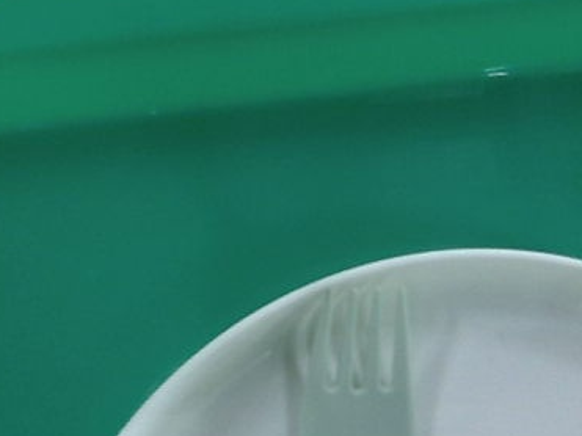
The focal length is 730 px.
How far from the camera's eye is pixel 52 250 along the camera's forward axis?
17.0 centimetres

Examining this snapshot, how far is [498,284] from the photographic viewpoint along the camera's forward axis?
0.524 feet

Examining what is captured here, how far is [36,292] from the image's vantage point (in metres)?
0.17

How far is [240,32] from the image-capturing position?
14.4cm

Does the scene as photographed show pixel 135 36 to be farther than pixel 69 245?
No

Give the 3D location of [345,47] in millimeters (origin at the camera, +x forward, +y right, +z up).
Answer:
(156, 12, 37)

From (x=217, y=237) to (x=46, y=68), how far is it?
54 mm

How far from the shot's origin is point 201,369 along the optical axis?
0.15 meters

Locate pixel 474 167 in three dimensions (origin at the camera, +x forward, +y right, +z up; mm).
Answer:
(176, 44, 12)

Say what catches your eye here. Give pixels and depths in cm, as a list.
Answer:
- plate [563,402]: 16.8 cm
- fork [356,433]: 16.3 cm

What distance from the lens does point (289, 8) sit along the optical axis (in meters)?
0.14

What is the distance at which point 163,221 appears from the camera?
172mm

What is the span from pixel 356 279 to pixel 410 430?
0.04 metres

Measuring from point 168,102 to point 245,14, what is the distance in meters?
0.04

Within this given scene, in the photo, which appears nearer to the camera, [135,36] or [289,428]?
[135,36]

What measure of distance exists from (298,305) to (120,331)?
0.05 metres

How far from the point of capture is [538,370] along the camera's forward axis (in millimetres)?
167
